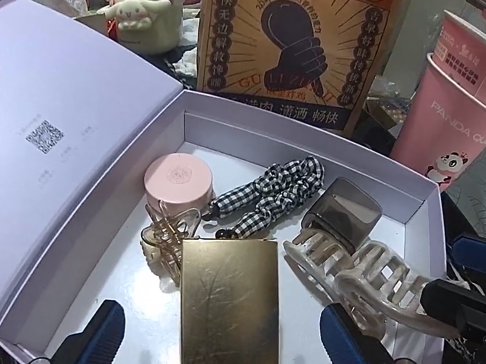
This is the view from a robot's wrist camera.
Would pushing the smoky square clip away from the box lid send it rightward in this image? yes
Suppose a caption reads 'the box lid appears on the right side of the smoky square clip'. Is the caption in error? yes
